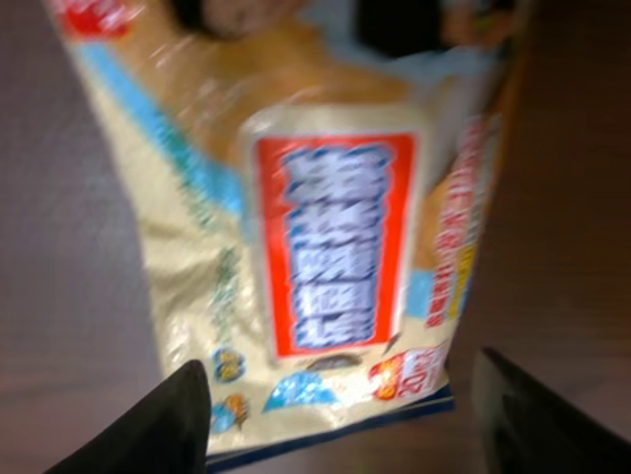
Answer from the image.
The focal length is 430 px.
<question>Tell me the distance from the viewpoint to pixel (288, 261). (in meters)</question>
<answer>0.132 meters</answer>
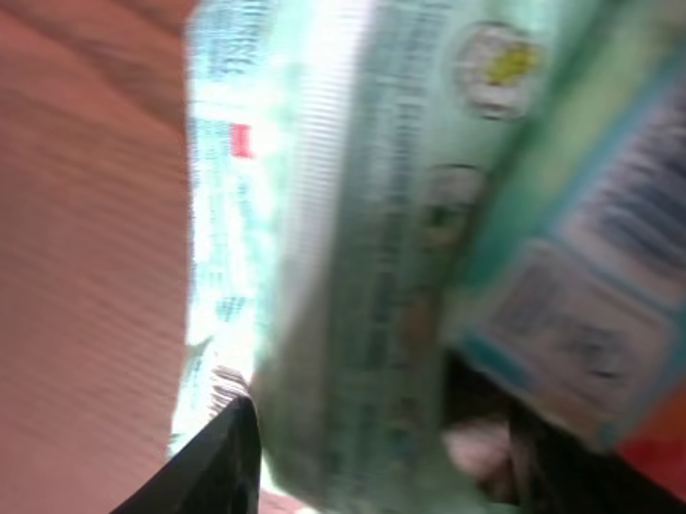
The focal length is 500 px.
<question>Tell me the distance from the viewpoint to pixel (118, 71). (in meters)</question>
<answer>0.119 meters</answer>
